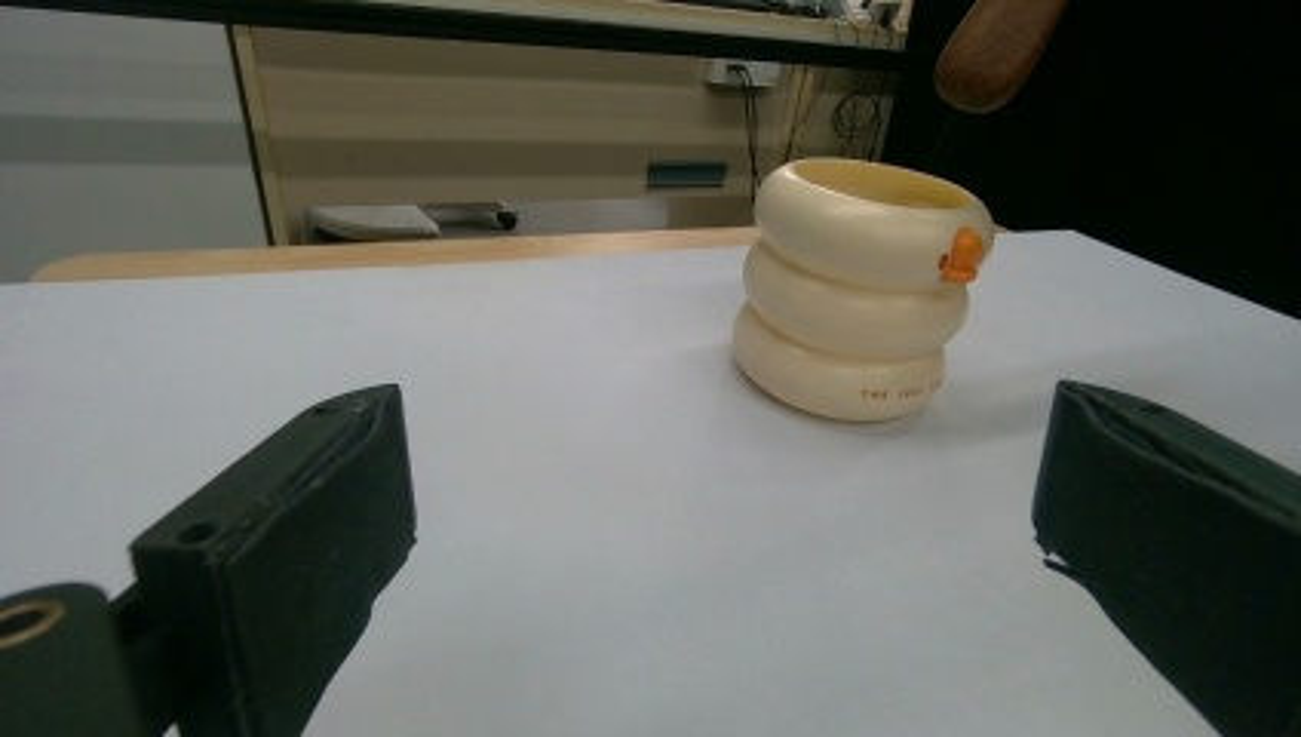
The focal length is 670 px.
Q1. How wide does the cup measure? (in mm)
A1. Around 96 mm across.

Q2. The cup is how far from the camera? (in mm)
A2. Roughly 270 mm from the viewpoint.

